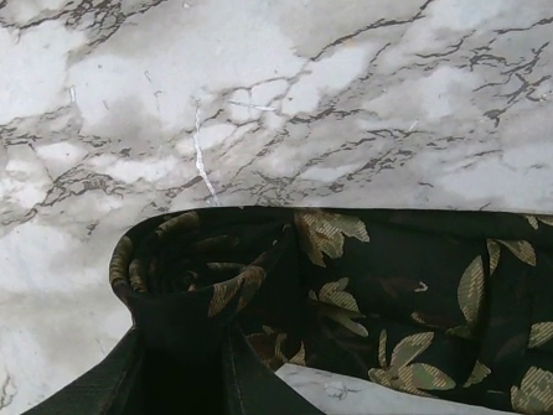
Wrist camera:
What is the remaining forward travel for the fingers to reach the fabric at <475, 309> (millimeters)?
10 millimeters
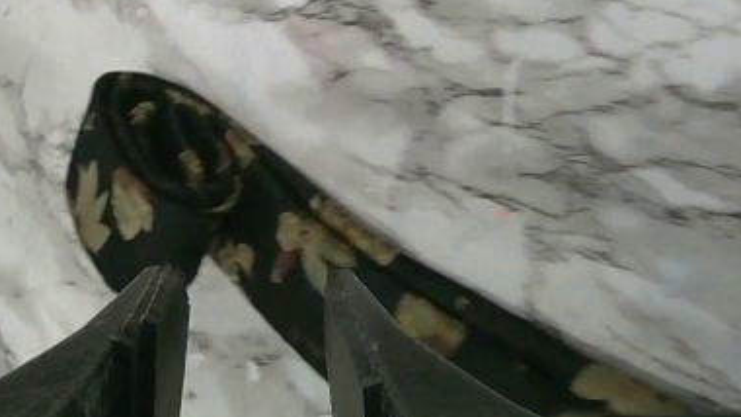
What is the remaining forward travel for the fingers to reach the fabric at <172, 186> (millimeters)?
72 millimeters
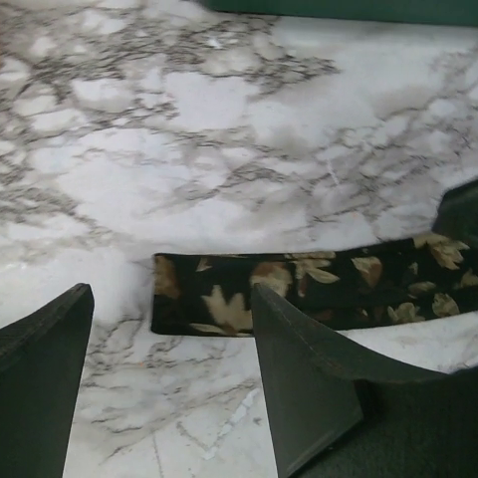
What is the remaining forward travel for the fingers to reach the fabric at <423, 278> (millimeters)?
67 millimeters
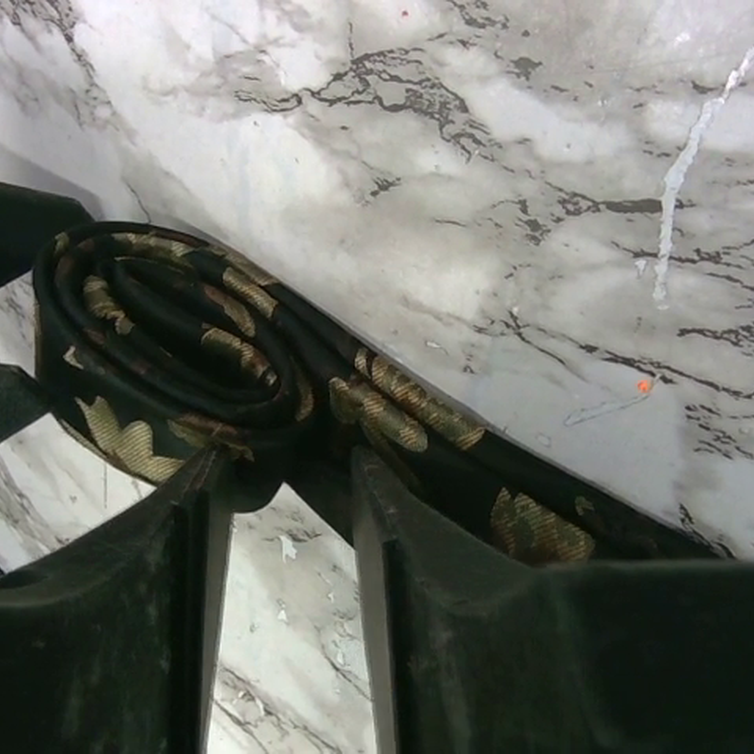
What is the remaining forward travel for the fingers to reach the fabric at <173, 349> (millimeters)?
23 millimeters
